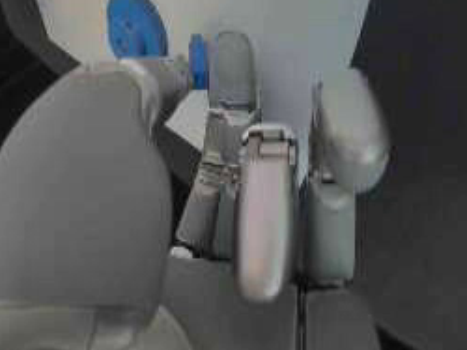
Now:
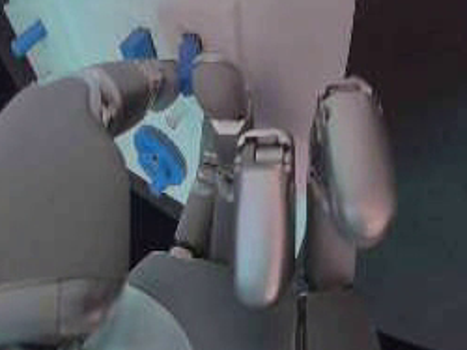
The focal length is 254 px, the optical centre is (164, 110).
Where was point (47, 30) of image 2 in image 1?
out of view
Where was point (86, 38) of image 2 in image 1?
out of view
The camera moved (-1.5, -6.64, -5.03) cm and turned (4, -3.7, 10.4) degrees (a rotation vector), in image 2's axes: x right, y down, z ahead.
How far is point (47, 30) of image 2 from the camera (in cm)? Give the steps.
Same point in image 1: out of view, so can't triangulate
Depth by eye ≈ 25.4 cm
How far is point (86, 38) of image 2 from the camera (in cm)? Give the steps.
Same point in image 1: out of view, so can't triangulate
Depth by eye ≈ 21.6 cm
